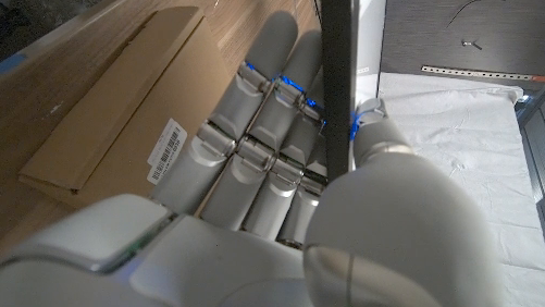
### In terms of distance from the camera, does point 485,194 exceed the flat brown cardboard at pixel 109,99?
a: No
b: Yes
b

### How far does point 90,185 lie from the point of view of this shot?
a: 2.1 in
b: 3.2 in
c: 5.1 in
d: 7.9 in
d

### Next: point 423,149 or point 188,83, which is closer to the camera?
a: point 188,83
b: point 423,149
a

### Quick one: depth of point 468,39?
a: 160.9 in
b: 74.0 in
b

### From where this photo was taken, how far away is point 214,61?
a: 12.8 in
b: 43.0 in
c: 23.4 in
a

